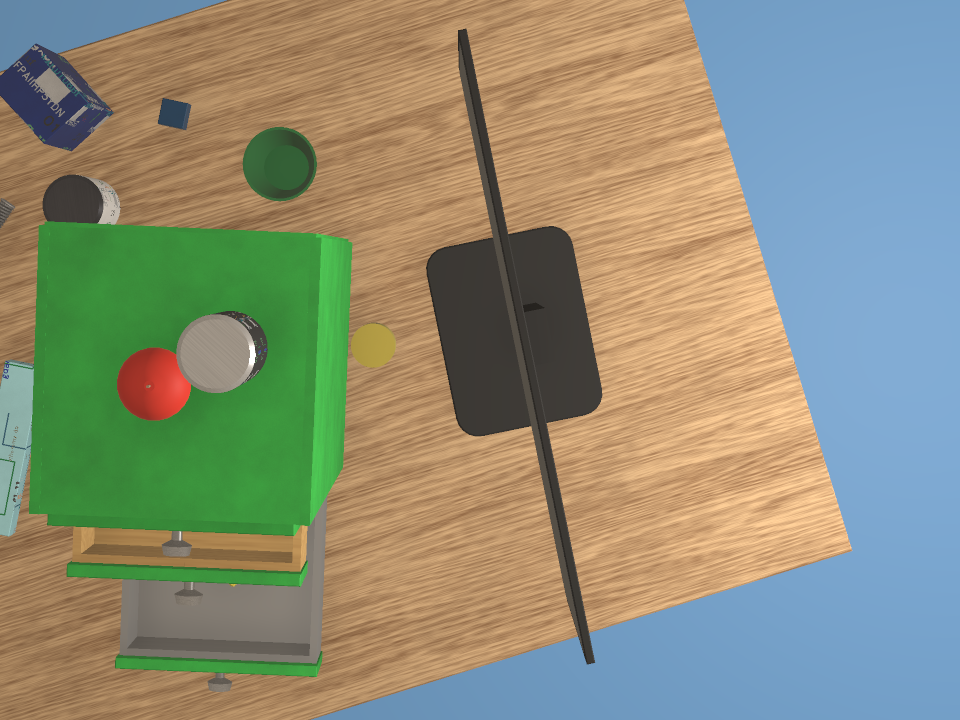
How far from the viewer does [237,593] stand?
2.427 m

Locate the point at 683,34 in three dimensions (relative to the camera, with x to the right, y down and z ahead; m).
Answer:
(0.231, -0.370, 2.414)

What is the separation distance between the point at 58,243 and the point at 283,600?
67.9 centimetres

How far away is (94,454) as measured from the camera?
189.4 cm

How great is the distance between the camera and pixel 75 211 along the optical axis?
2.295m

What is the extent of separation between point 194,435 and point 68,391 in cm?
11.9

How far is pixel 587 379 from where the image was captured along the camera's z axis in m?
2.421

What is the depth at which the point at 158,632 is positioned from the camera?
242.8 centimetres

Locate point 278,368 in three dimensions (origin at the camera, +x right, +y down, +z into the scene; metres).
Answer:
(-0.180, 0.008, 1.892)

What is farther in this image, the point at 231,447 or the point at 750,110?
the point at 750,110

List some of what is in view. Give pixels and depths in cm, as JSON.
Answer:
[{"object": "cylinder", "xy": [373, 345], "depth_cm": 238.9}, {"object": "can", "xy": [81, 201], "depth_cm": 229.5}]

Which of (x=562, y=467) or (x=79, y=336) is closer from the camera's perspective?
(x=79, y=336)

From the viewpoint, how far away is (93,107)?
90.22 inches

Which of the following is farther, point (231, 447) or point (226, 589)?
point (226, 589)

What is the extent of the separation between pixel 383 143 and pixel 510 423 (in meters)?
0.350

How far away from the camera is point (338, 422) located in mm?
2295

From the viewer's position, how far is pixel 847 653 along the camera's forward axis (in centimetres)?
326.9

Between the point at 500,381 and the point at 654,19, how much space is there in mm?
447
